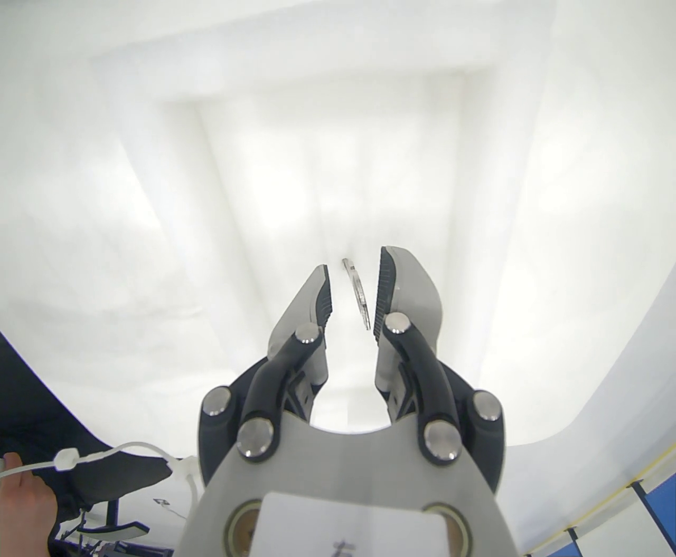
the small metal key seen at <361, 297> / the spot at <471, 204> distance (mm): 86
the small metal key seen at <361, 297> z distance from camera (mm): 170
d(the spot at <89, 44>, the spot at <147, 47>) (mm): 32
